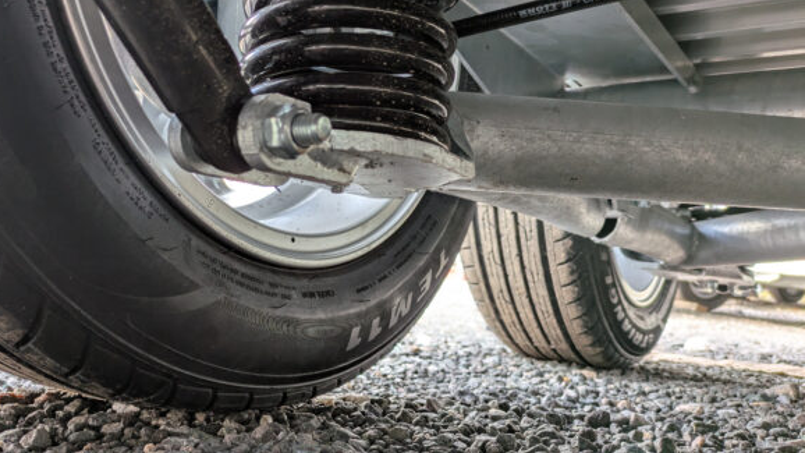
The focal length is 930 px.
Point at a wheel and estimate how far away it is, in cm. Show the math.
Position in the image: (561, 292)
Endpoints: (464, 247), (659, 336)
Size in the image = √((659 − 464)² + (336 − 247)²) = 214 px
True size ≈ 29.3 cm
Distance = focal length × true size ÷ size in the image = 930 × 29.3 ÷ 214 = 127.3 cm
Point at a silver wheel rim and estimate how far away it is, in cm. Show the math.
Position in the image: (637, 279)
Endpoints: (612, 248), (655, 301)
Size in the image = √((655 − 612)² + (301 − 248)²) = 68 px
True size ≈ 10.9 cm
Distance = focal length × true size ÷ size in the image = 930 × 10.9 ÷ 68 = 149.1 cm
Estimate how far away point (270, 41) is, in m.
0.694
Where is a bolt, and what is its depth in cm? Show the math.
Position in the image: (294, 131)
Endpoints: (263, 135), (330, 126)
Size in the image = √((330 − 263)² + (135 − 126)²) = 68 px
True size ≈ 4.5 cm
Distance = focal length × true size ÷ size in the image = 930 × 4.5 ÷ 68 = 61.5 cm
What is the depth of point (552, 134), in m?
0.780
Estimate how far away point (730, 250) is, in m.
1.228
